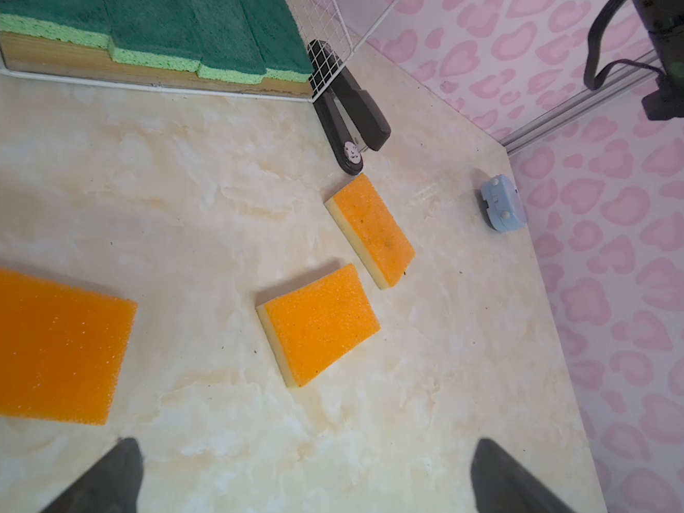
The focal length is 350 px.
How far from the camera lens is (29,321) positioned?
0.564ft

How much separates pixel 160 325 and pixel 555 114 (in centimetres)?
90.3

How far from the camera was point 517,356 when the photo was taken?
1.926 feet

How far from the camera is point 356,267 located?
392 mm

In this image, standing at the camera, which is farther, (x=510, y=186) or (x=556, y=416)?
(x=510, y=186)

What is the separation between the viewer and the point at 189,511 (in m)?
0.212

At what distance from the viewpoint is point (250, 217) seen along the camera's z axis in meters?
0.315

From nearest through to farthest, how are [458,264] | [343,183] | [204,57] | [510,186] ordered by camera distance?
[204,57]
[343,183]
[458,264]
[510,186]

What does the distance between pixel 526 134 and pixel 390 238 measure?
24.73 inches

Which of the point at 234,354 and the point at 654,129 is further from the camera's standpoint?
the point at 654,129

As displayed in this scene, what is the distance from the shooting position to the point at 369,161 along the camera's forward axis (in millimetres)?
473

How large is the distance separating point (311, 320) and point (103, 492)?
23.4 centimetres

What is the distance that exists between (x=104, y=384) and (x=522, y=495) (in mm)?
210

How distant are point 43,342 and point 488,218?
677 mm

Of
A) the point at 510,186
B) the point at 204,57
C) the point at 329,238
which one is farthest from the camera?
the point at 510,186

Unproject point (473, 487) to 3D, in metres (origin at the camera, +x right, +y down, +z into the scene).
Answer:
(0.035, 0.059, 0.099)

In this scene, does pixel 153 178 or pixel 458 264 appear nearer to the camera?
pixel 153 178

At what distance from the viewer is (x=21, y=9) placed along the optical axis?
7.89 inches

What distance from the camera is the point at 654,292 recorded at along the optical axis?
68.9 cm

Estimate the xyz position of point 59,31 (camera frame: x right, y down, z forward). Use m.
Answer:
(-0.196, -0.146, 0.219)

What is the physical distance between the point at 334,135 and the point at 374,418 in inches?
11.83

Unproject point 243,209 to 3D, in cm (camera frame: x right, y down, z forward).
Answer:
(-9.3, -4.0, 31.2)

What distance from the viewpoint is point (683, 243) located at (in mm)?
676
